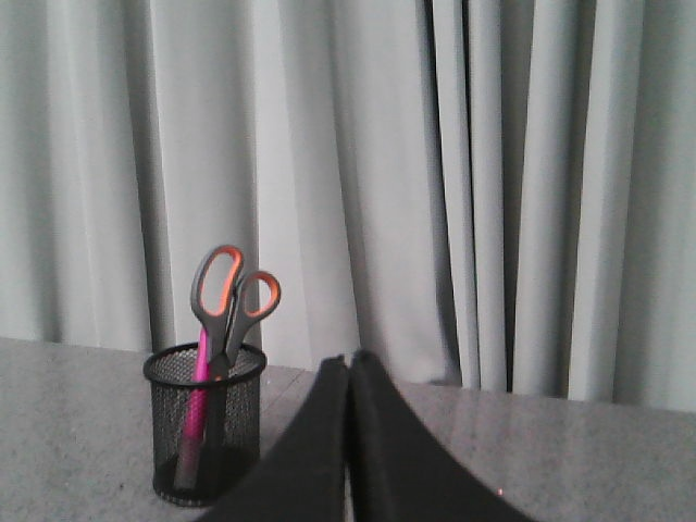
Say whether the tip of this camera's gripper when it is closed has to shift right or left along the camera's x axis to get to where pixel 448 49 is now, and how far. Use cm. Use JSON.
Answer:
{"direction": "right", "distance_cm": 9.9}

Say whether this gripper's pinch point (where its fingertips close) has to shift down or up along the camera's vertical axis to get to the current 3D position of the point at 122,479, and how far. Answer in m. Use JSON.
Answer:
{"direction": "down", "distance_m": 0.145}

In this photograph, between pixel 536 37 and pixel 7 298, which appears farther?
pixel 7 298

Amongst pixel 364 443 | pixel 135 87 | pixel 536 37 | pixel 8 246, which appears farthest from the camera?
pixel 8 246

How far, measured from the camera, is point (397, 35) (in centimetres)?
57.7

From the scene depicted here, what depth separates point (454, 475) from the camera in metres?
0.07

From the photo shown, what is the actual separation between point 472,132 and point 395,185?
0.10m

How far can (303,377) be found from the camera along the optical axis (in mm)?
617

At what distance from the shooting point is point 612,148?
0.54 meters

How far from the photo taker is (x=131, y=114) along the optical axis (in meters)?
0.68

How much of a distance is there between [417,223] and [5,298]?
1.907 ft

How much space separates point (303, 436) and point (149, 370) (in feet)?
1.12

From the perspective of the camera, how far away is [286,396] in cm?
56.7

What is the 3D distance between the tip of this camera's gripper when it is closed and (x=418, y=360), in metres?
0.55

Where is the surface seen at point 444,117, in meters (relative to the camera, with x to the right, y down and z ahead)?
(0.099, -0.142, 0.574)

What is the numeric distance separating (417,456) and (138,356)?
26.39 inches

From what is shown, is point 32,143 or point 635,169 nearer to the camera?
point 635,169

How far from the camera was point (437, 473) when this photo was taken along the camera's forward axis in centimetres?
6.9

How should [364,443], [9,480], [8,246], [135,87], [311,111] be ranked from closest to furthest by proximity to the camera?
[364,443] < [9,480] < [311,111] < [135,87] < [8,246]

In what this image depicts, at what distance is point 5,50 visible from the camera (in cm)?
69.3

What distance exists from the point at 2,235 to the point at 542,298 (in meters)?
0.71

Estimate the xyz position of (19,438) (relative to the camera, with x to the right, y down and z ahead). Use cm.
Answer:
(-29.4, 16.7, 47.3)

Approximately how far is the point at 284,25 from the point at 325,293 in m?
0.30

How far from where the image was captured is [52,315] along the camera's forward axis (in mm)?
756

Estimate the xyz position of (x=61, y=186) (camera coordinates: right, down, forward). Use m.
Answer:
(-0.399, -0.087, 0.738)

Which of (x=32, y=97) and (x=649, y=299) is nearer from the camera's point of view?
(x=649, y=299)

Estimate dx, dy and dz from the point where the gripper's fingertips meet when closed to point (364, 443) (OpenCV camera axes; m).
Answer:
(0.001, -0.003, -0.037)
